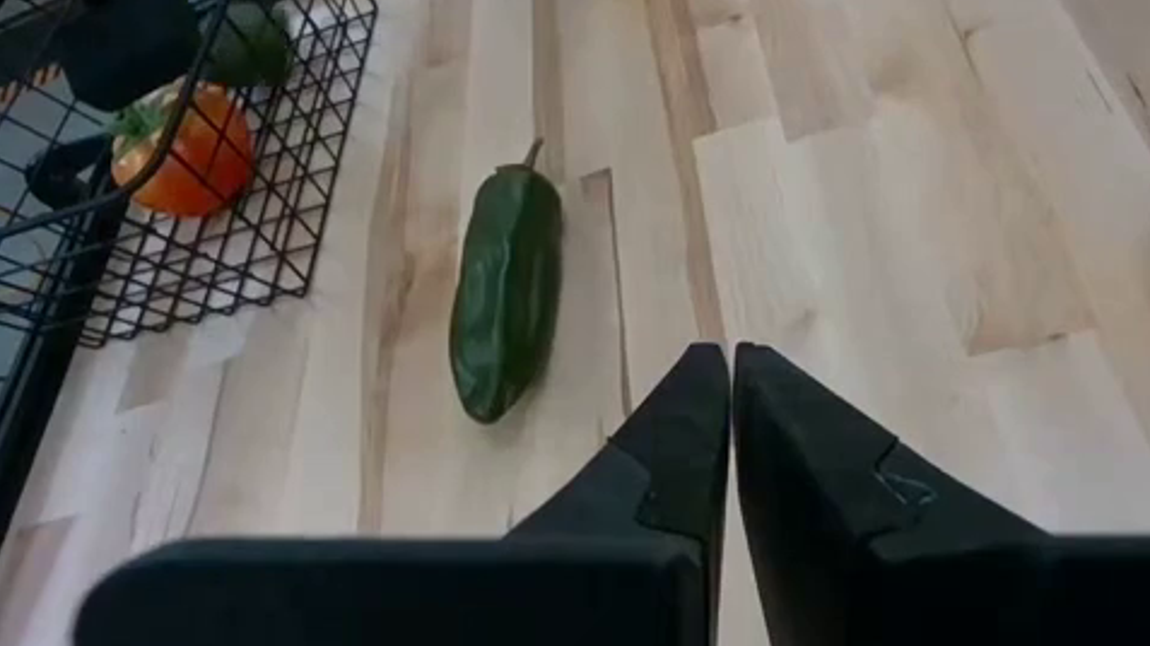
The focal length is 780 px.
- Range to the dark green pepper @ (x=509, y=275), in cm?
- about 34.2 cm
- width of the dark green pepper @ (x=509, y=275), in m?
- about 0.044 m
